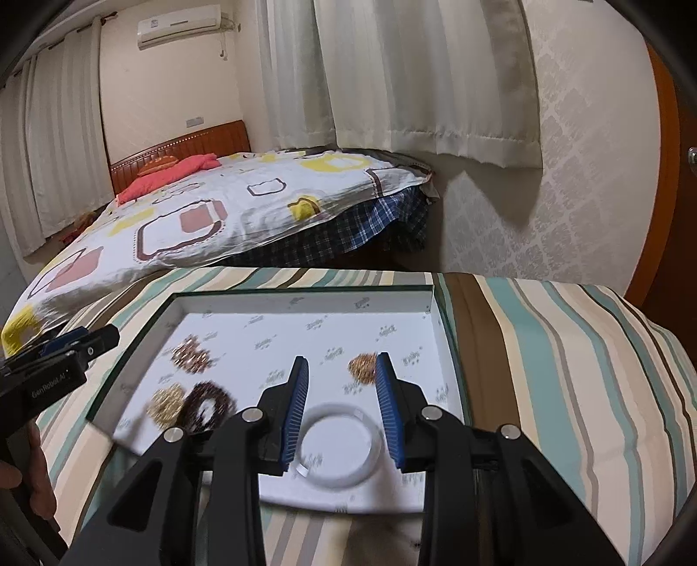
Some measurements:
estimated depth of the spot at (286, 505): 14.0 cm.
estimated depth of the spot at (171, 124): 173.5 cm.
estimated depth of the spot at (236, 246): 59.5 cm.
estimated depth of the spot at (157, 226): 58.8 cm.
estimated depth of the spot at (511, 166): 49.8 cm.
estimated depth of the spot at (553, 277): 57.9 cm.
